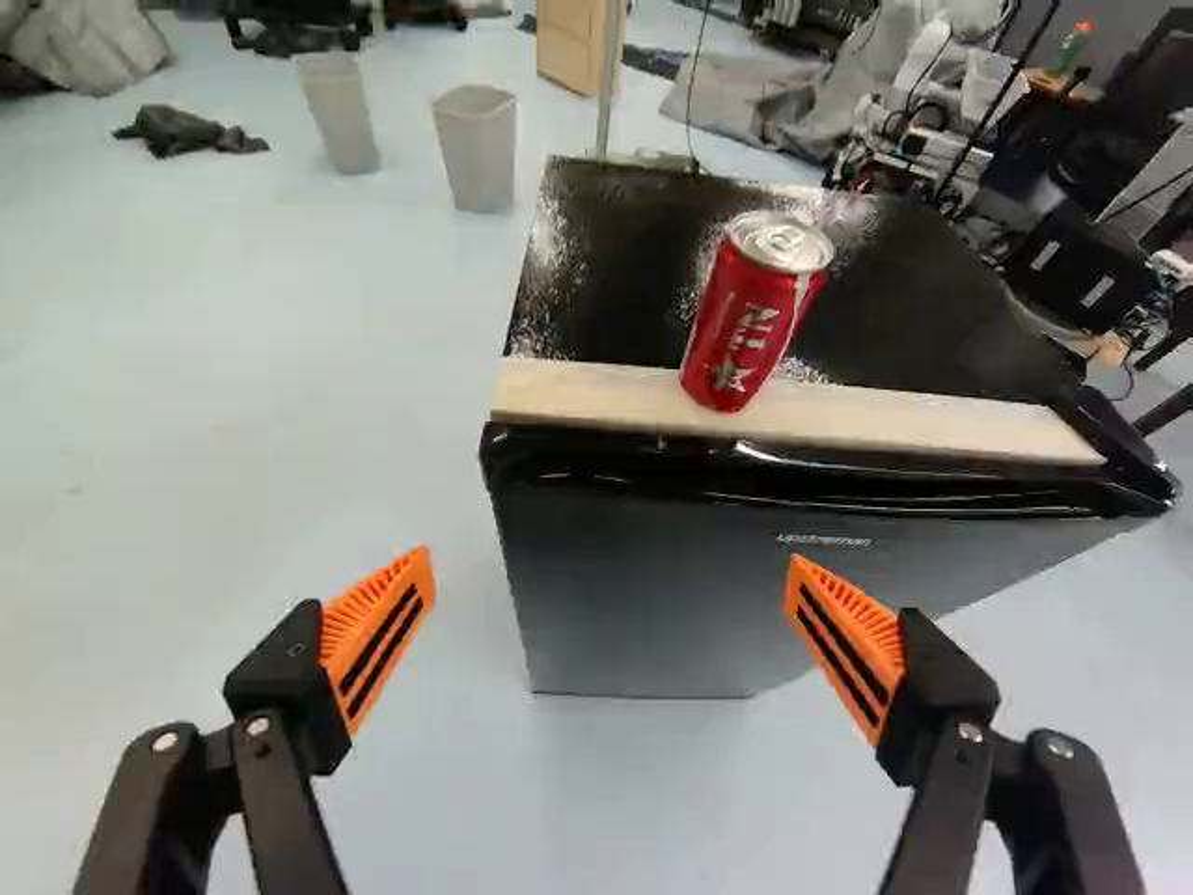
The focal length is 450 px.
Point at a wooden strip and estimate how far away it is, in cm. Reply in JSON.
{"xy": [931, 426], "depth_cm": 30.9}
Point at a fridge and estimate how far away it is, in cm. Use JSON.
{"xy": [644, 623], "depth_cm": 50.1}
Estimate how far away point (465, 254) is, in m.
1.75
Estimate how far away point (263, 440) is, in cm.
115.4
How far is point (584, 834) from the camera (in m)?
0.77
